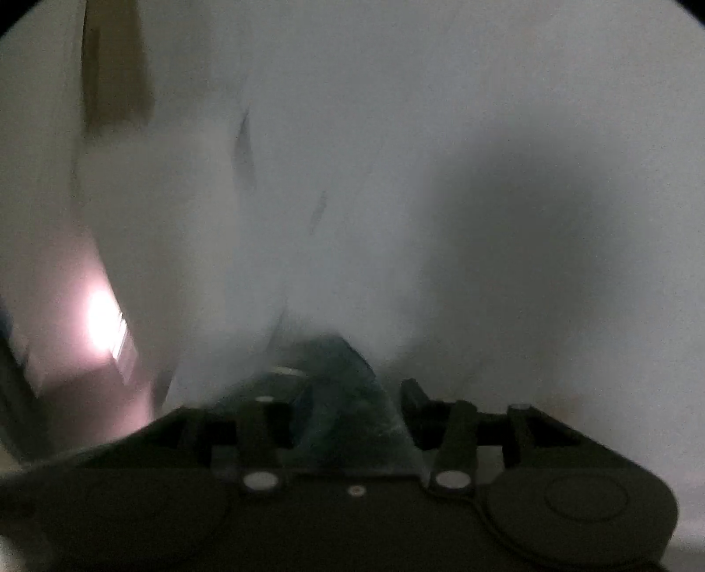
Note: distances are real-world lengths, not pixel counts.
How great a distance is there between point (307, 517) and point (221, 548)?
15mm

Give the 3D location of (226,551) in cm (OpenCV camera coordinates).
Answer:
(-2.0, 3.7, 3.6)

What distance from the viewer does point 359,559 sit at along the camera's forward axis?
0.125 feet

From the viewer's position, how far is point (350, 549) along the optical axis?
4.0cm

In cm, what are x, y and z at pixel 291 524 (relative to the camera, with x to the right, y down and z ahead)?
(-1.1, 3.5, 4.3)

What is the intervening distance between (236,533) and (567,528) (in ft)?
0.180

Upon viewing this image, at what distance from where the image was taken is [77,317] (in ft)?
1.940

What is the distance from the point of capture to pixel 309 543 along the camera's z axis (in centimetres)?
4.0

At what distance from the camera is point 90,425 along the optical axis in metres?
0.579

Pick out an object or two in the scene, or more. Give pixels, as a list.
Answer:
- jeans [334, 396]

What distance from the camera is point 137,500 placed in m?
0.041

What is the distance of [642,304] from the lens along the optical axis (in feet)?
0.759

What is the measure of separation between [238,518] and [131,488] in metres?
0.023

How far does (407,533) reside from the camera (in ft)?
0.140

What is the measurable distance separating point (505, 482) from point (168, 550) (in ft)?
0.200
